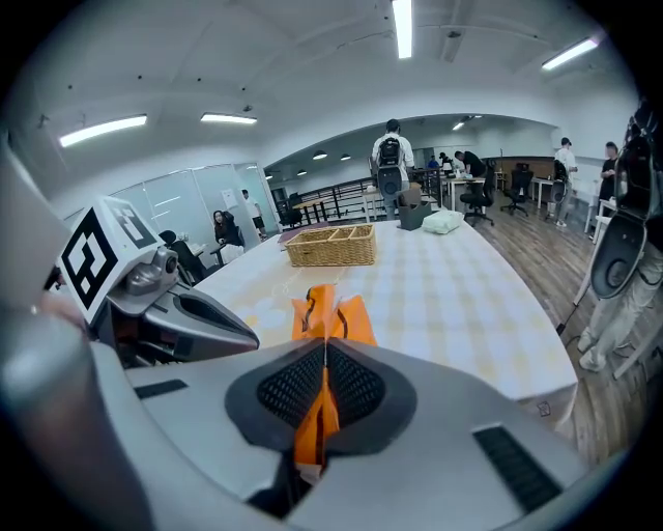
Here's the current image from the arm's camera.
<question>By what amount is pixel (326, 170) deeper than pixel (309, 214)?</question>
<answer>0.84 m.</answer>
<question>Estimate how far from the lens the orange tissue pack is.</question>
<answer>0.12 m.</answer>
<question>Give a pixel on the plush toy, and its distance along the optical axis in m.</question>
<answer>I don't see the plush toy anywhere in the frame.</answer>
